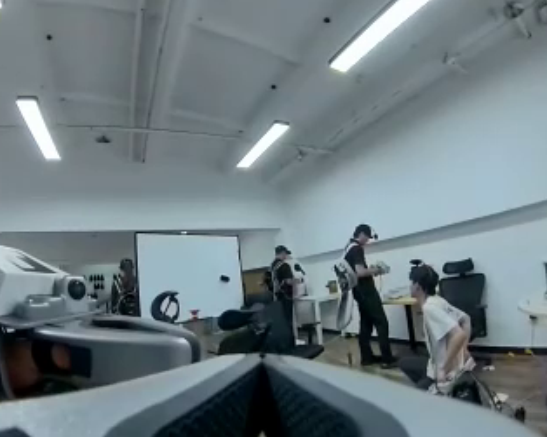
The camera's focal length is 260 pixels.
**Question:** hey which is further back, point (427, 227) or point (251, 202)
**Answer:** point (251, 202)

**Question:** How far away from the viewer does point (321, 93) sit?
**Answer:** 3.24 meters

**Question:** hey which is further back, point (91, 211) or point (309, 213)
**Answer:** point (309, 213)

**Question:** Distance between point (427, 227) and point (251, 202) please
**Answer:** 3.32 meters

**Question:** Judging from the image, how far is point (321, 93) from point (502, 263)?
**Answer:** 2.94 meters

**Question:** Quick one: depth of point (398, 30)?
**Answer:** 2.23 meters

